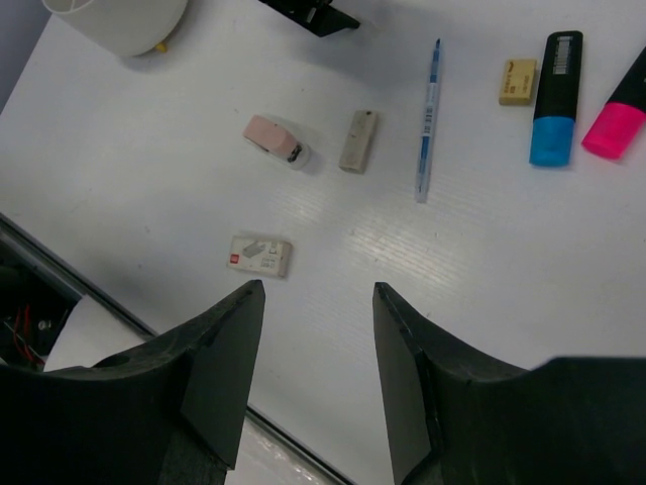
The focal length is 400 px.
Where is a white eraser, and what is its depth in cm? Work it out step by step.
Pixel: (265, 257)
Edge pixels: (256, 272), (263, 238)
Size in the image = √((263 − 256)² + (272 − 238)²) = 35 px
Real size ≈ 3.0 cm
Depth = focal length × real size / size in the image = 400 × 3.0 / 35 = 34.3 cm
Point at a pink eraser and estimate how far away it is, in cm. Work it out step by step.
Pixel: (263, 131)
Edge pixels: (265, 148), (277, 124)
Size in the image = √((277 − 265)² + (148 − 124)²) = 27 px
Real size ≈ 2.4 cm
Depth = focal length × real size / size in the image = 400 × 2.4 / 27 = 35.6 cm
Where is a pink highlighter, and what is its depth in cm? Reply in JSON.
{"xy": [620, 121], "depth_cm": 26.3}
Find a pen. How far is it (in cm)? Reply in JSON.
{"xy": [422, 179], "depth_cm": 31.9}
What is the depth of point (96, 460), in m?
0.052
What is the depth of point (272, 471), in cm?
31.4
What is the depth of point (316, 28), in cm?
32.4
